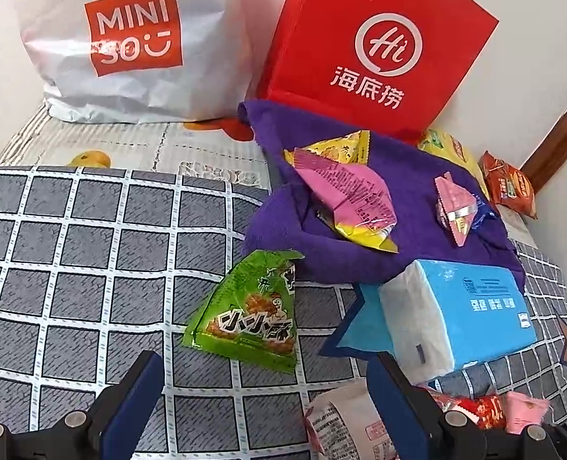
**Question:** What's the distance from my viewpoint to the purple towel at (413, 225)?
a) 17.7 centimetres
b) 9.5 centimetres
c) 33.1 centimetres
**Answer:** c

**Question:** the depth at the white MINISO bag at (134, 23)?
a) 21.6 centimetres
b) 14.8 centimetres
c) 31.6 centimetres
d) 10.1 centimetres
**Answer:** a

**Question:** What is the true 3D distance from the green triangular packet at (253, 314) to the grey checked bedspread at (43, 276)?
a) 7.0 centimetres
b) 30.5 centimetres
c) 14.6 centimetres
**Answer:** c

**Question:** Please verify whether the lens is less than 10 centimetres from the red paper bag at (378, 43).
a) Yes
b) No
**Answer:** b

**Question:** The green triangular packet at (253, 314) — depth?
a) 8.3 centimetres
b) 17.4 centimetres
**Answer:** b

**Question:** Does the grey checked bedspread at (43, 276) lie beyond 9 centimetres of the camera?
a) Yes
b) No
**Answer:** a

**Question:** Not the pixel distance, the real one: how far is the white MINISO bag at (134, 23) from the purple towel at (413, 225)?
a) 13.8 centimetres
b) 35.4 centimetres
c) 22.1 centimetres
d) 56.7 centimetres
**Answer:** b

